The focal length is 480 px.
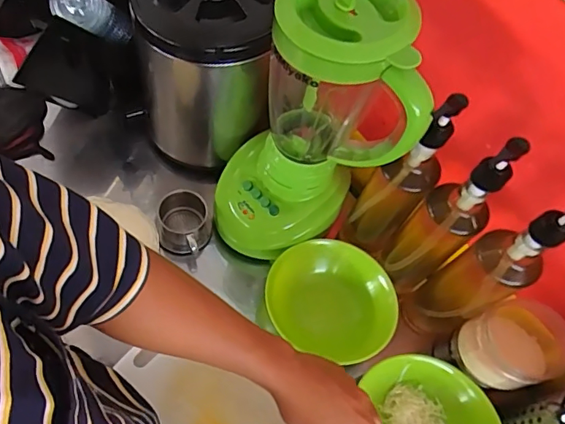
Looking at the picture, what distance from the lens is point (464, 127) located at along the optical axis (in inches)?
24.52

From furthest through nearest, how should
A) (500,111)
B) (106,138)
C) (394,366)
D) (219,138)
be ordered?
1. (106,138)
2. (219,138)
3. (394,366)
4. (500,111)

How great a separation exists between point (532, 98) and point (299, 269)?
342 mm

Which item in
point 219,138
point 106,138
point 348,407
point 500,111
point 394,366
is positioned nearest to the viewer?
point 348,407

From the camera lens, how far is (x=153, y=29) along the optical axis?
0.60m

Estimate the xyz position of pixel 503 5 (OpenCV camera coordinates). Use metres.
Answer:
(0.206, -0.200, 0.532)

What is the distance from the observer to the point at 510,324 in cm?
66.9

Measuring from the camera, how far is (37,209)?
0.986 ft

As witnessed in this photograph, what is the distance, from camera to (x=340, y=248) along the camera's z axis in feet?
2.34

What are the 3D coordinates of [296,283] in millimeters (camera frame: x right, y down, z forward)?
(14, 106, 724)

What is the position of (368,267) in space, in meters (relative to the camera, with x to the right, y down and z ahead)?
(0.110, 0.078, 0.708)

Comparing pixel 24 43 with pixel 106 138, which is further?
pixel 106 138

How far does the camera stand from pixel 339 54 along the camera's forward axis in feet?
1.55

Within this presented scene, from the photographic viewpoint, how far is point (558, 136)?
0.55 meters

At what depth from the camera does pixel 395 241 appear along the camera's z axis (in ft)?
2.28

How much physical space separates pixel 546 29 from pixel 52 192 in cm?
46.8

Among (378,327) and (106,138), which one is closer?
(378,327)

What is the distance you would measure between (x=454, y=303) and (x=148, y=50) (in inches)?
21.53

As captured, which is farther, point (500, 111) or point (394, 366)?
point (394, 366)

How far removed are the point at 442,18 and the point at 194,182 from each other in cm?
42.2

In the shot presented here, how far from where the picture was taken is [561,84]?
0.52 metres

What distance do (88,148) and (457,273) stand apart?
647 millimetres

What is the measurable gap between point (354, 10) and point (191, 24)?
207mm
